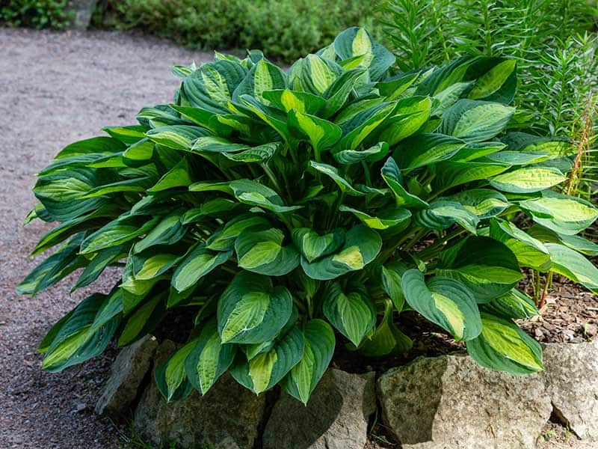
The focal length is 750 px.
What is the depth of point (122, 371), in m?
2.600
